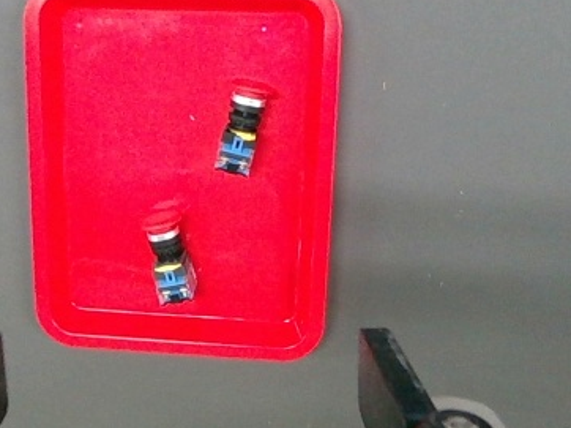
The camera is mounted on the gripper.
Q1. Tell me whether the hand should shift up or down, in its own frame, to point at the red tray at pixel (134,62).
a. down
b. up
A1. b.

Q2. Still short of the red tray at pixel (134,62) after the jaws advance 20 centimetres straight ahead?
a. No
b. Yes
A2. b.

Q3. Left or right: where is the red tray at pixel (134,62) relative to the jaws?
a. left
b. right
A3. a.

